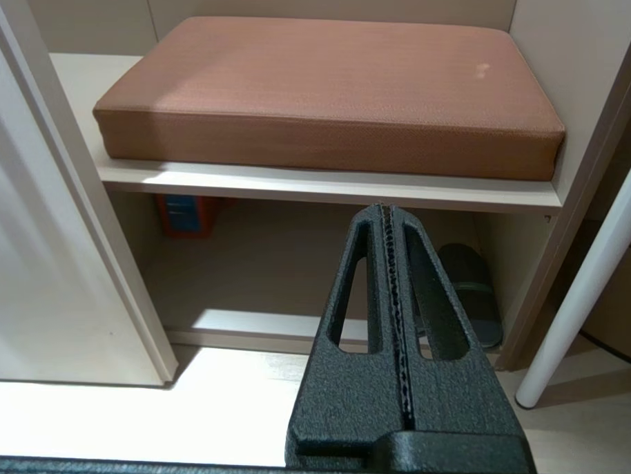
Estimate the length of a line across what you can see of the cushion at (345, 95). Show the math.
Actual span ≈ 65.8 cm
Edges: (115, 83), (552, 106)
Apparent span = √((552 − 115)² + (106 − 83)²) = 438 px
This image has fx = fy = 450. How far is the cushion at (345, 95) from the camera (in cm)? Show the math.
Depth = focal length × actual span / apparent span = 450 × 65.8 / 438 = 67.6 cm
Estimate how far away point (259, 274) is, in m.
1.00
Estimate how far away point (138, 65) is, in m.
0.73
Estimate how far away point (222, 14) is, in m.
0.94
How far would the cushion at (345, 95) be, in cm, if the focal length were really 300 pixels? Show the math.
Depth = focal length × actual span / apparent span = 300 × 65.8 / 438 = 45.1 cm
